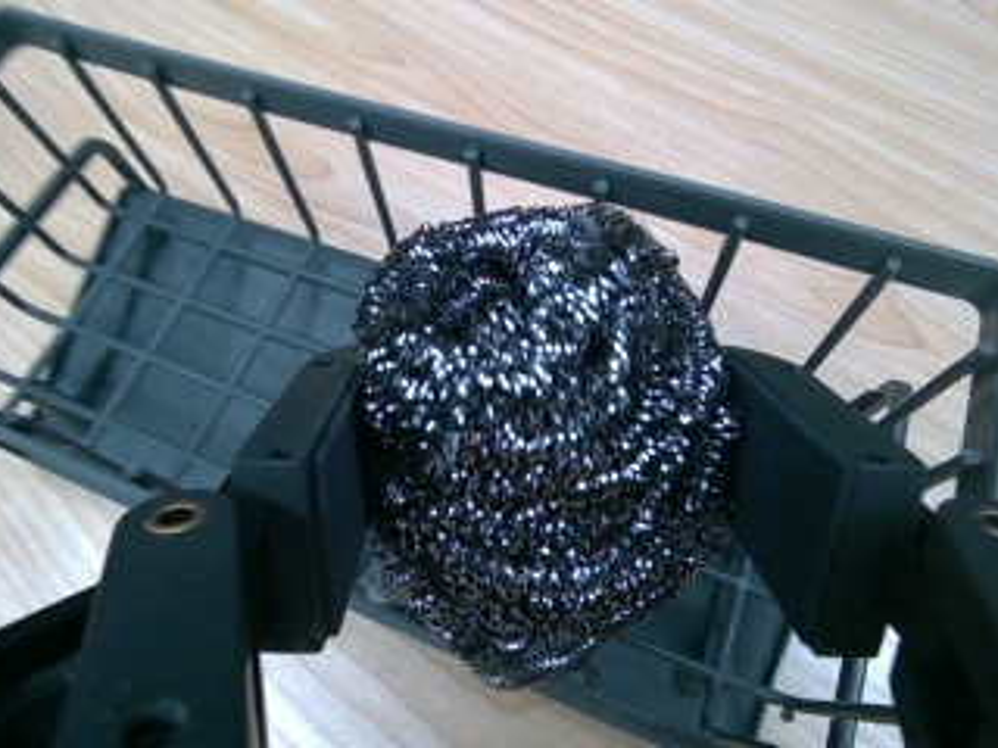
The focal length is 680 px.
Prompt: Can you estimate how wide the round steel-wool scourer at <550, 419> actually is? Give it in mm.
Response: roughly 47 millimeters

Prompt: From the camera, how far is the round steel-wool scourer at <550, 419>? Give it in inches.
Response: About 3 inches from the camera.

